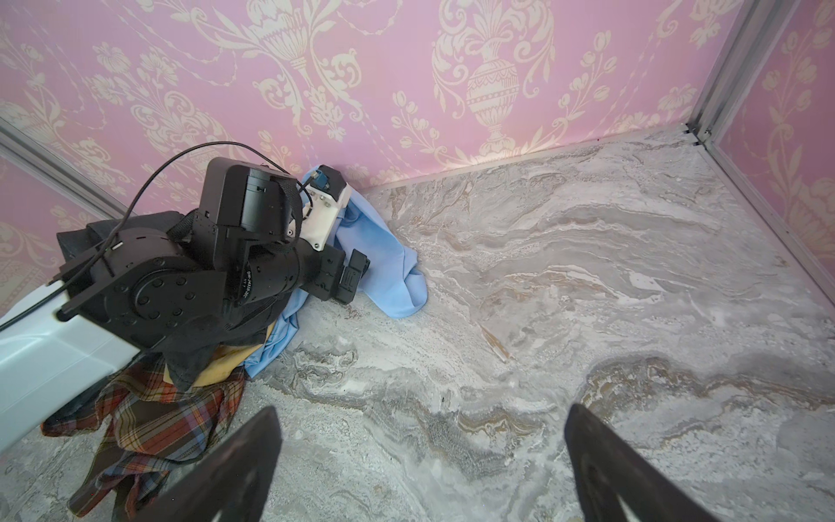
Prompt: Which side of the photo is the black garment seen at (239, 334) on, right or left?
(A) left
(B) right
Response: A

Prompt: If you stood in front of the camera looking at it, would the yellow cloth seen at (227, 357) be on your left?
(A) no
(B) yes
Response: A

